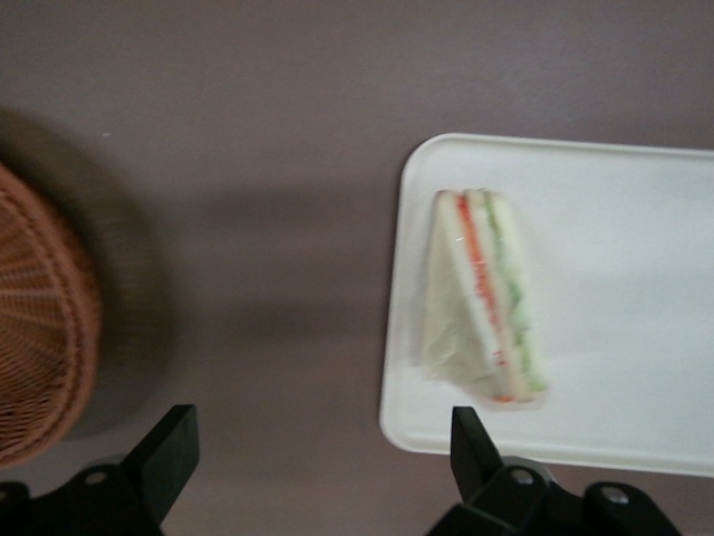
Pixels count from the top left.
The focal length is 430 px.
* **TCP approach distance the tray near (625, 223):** 16.8 cm
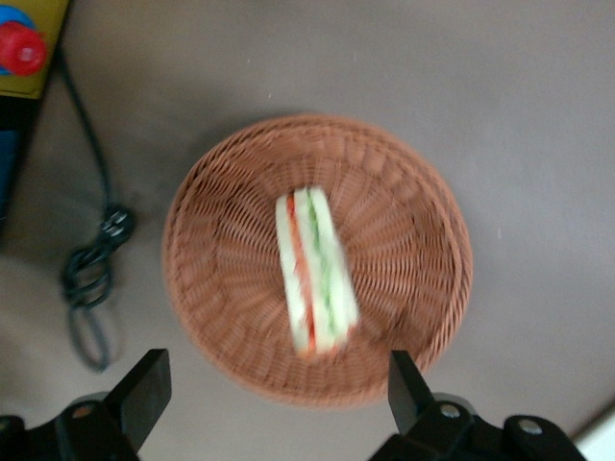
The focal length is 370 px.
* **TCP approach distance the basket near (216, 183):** 20.8 cm
